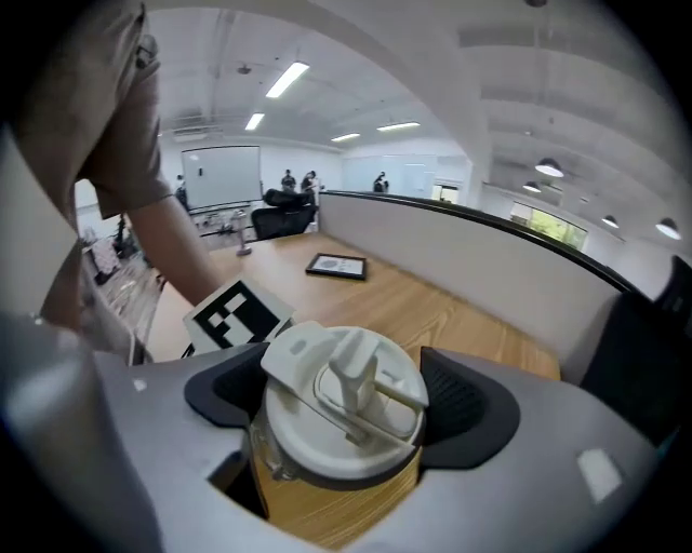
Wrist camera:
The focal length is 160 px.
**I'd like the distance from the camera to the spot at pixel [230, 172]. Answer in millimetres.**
1939 millimetres.

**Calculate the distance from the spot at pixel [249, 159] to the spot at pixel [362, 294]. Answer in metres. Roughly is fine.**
2.81 metres.

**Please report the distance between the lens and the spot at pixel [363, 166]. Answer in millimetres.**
5730 millimetres.

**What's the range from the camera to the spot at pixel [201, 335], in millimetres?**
100 millimetres.

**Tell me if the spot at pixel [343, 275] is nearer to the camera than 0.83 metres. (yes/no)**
Yes.

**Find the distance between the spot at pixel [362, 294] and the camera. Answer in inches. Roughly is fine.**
19 inches.

